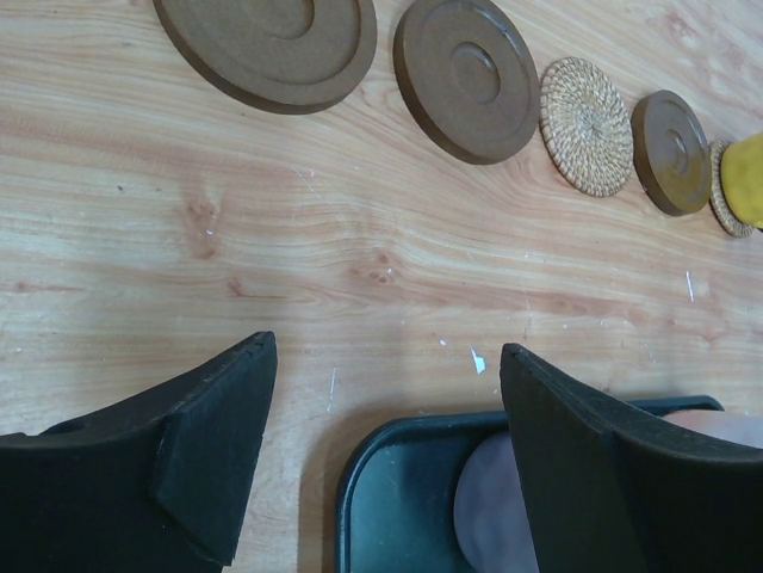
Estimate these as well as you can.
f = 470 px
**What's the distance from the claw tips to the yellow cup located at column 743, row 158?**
About 44.5cm.

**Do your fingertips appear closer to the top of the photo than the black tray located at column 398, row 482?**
Yes.

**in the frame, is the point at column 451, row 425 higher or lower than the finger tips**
Lower.

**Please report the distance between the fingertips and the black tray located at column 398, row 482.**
About 11.6cm.

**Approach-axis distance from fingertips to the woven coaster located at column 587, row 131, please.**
About 23.2cm.

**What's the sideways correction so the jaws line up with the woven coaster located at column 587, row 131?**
14.3cm right.

